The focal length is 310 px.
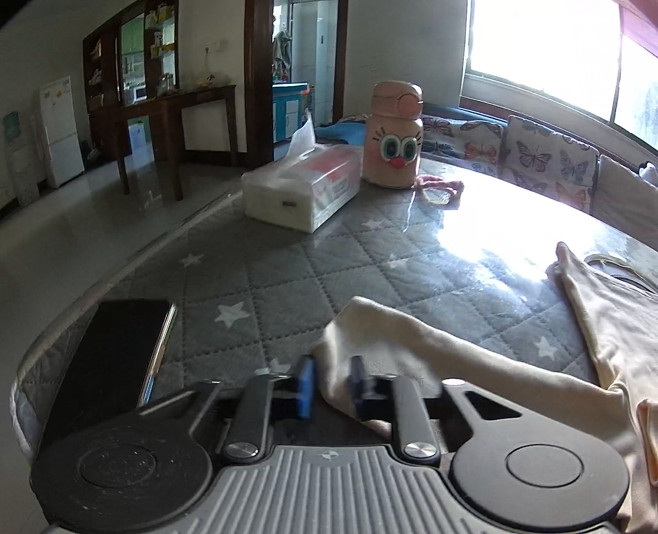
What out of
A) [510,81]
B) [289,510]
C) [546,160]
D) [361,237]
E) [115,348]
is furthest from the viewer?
[510,81]

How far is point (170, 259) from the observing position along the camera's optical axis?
0.257m

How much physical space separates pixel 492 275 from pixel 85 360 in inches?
13.40

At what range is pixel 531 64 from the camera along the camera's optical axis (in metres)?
1.586

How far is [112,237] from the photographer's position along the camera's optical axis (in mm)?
1662

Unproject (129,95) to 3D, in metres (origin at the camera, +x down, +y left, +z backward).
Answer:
(-2.573, 2.701, -2.790)

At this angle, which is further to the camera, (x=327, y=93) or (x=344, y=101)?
(x=327, y=93)

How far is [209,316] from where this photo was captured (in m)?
0.206

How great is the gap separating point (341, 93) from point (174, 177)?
1.341 m

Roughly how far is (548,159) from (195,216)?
1785 mm

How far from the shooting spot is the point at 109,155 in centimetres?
298.4

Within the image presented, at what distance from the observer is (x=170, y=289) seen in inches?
8.87

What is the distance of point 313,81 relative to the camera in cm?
338.3

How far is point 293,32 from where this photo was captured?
113.59 inches

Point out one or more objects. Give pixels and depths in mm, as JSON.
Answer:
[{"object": "black phone", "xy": [119, 353], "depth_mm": 159}, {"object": "cream shirt", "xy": [411, 349], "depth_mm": 176}]

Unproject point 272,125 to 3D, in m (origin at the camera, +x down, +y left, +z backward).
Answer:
(-1.446, 0.528, -2.404)

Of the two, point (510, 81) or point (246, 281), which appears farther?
point (510, 81)

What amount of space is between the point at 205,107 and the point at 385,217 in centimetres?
268.4
